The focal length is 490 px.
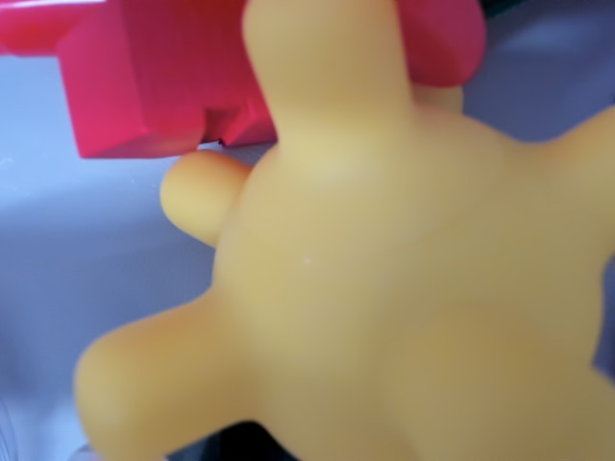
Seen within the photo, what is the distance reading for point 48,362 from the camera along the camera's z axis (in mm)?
105

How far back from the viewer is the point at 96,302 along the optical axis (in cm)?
10.1

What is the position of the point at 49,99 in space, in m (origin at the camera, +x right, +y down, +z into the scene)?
(-0.048, -0.024, 0.089)

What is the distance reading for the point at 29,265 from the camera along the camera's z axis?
0.10m

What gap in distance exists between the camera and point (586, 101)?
0.09 meters

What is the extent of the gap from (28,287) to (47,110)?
3.7 centimetres

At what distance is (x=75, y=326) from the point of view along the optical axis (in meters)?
0.10

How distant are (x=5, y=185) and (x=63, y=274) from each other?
0.066 ft

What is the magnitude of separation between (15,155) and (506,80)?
0.301 feet

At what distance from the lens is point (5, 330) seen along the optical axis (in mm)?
103

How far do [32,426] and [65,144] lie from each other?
6.3cm

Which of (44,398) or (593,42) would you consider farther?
(44,398)

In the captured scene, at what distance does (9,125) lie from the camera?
0.297 ft

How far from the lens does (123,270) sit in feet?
0.33

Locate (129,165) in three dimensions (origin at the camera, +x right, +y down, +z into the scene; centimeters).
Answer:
(-3.6, -1.3, 9.3)

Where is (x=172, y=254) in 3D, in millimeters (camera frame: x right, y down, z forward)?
(-29, 4, 98)

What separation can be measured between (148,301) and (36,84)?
0.05 m

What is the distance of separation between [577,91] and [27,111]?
0.10 metres

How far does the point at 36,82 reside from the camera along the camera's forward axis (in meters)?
0.09
